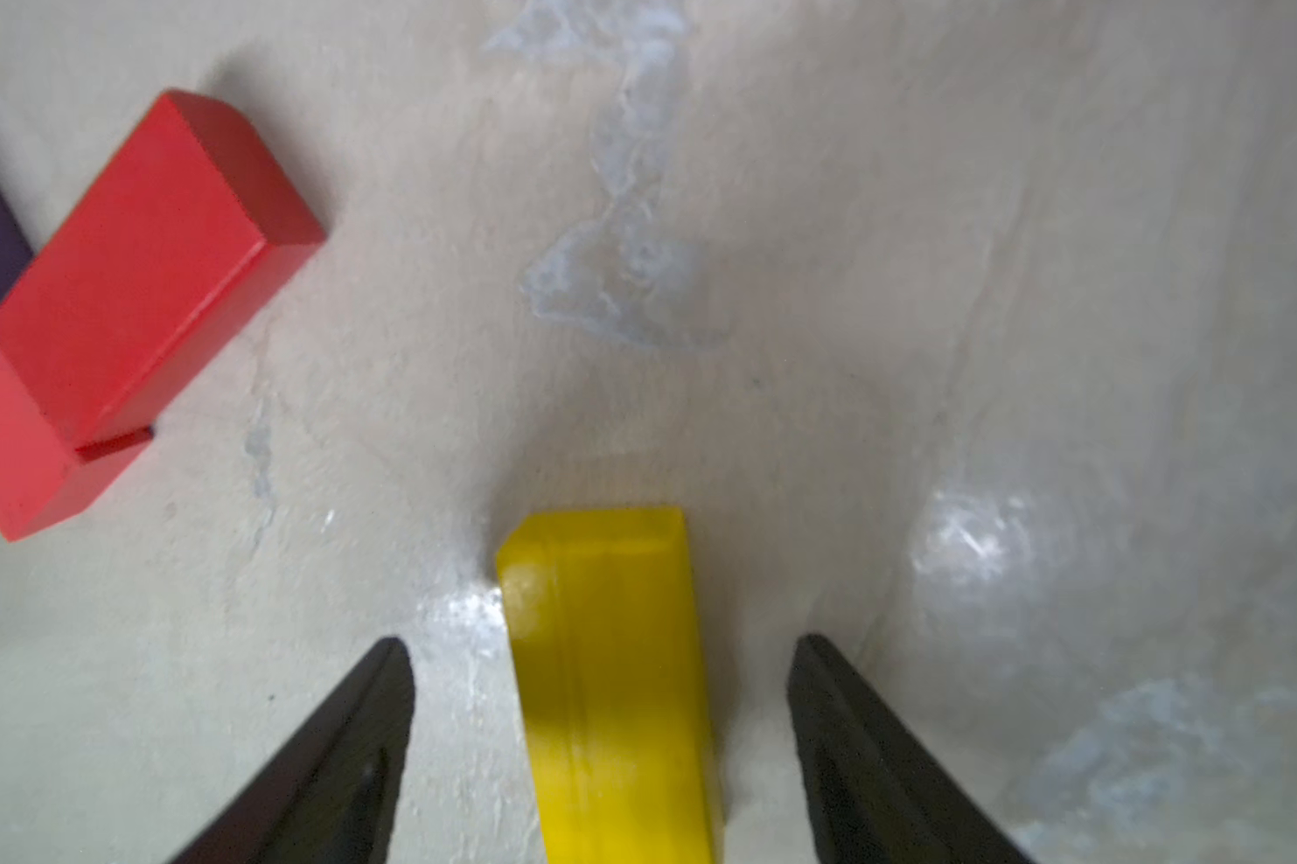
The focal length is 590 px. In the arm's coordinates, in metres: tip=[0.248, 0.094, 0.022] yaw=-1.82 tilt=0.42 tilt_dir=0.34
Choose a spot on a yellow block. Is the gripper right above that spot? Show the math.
Yellow block: pixel (611, 686)
Going straight down, the gripper lands at: (604, 680)
Offset right in the image ~ 0.002 m
Offset up in the image ~ 0.000 m
Image right, in the arm's axes = (cos(yaw), sin(yaw)) = (cos(-1.82), sin(-1.82)) = (-0.247, -0.969)
Image up, in the arm's axes = (-sin(yaw), cos(yaw)) = (0.969, -0.247)
Move = offset right * image right + offset up * image up = 0.002 * (-0.247, -0.969) + 0.000 * (0.969, -0.247) = (0.000, -0.002) m
New position = tip + move = (0.248, 0.094) + (0.000, -0.002) = (0.248, 0.092) m
Length of the move = sqrt(0.000**2 + (-0.002)**2) = 0.002 m
Lined up (within 0.02 m)? 0.002 < 0.02, so yes
